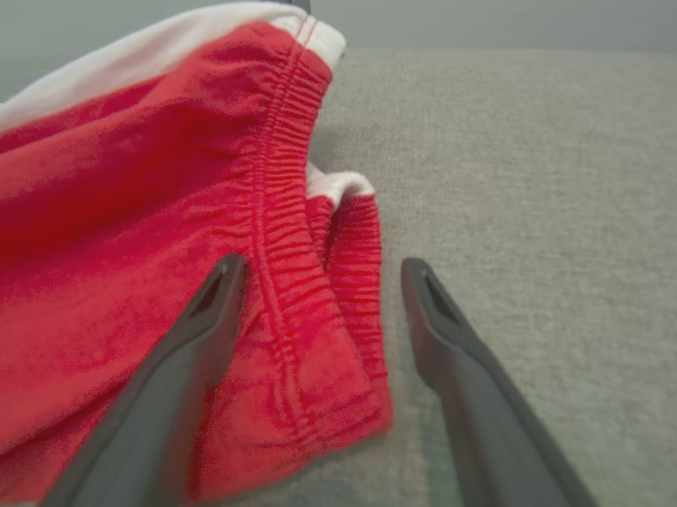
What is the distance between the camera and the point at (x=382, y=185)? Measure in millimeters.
141 mm

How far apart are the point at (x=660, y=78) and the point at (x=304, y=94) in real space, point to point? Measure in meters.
0.186 m

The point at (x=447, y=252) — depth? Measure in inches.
4.7 in

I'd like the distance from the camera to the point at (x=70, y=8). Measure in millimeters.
523 mm

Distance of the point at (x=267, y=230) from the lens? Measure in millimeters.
110 mm

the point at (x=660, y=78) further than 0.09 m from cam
yes

